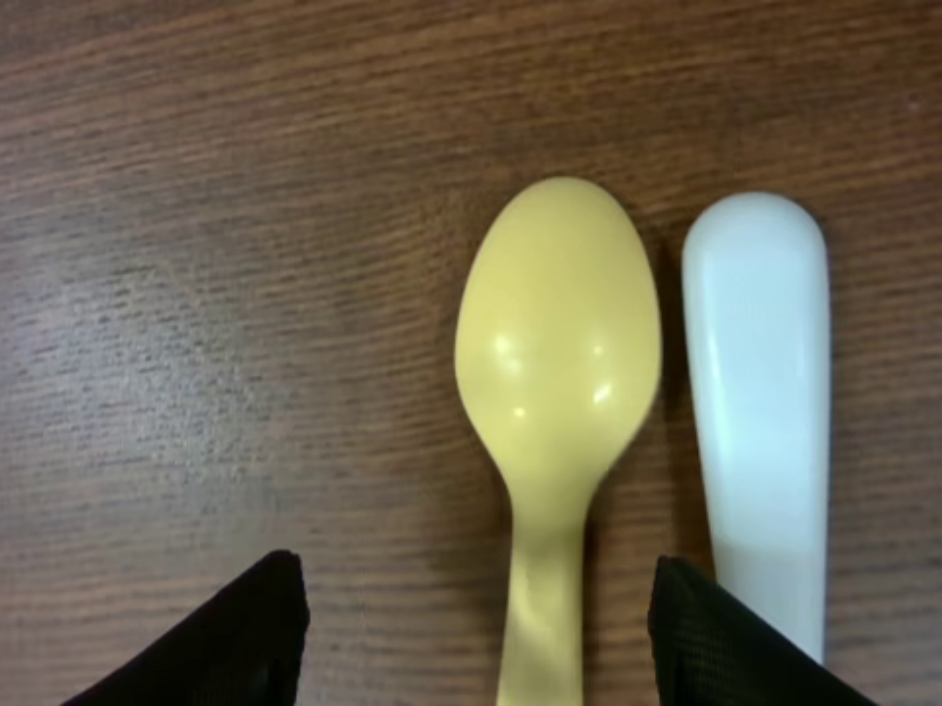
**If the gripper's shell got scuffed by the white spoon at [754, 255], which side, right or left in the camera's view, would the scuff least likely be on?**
left

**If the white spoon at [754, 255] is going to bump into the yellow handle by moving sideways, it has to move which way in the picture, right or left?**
left

